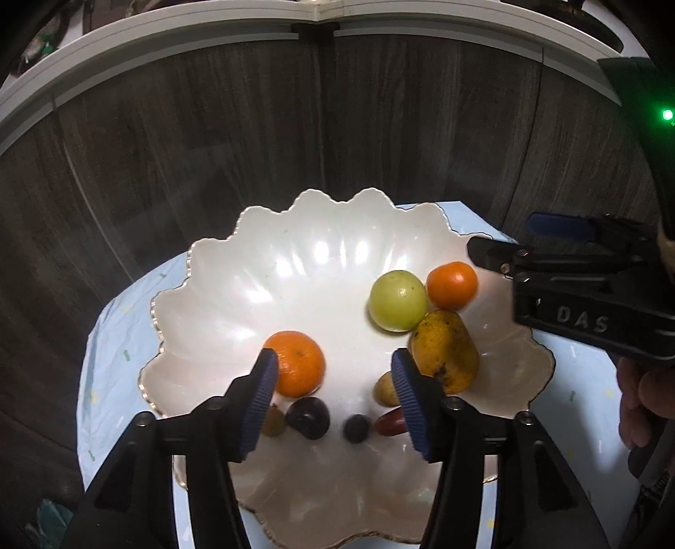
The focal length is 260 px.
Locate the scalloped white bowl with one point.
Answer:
(262, 271)

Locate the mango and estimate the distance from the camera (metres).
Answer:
[445,355], 0.156 metres

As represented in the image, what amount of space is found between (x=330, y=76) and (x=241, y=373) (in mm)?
494

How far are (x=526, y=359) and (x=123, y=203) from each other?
452mm

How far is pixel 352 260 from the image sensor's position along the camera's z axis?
0.257 metres

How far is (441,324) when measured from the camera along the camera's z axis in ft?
0.577

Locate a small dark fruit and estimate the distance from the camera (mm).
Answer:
(357,428), 149 mm

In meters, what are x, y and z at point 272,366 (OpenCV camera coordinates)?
(-0.029, 0.040, 0.107)

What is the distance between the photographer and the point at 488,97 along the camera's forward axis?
0.253 metres

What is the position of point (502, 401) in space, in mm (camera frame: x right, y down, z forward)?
(111, 83, 133)

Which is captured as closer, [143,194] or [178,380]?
[178,380]

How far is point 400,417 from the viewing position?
147mm

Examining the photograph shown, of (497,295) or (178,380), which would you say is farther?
(497,295)

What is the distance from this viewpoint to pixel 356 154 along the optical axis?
0.470 meters

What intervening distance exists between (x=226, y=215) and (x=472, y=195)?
1.337ft

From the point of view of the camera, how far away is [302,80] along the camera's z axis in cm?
37.6

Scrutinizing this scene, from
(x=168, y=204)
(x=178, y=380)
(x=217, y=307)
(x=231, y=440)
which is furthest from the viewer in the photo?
(x=168, y=204)

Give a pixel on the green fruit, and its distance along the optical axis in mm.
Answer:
(397, 300), 186 mm

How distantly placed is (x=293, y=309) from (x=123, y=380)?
188mm

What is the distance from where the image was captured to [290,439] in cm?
14.9

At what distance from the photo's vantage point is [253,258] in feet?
0.751
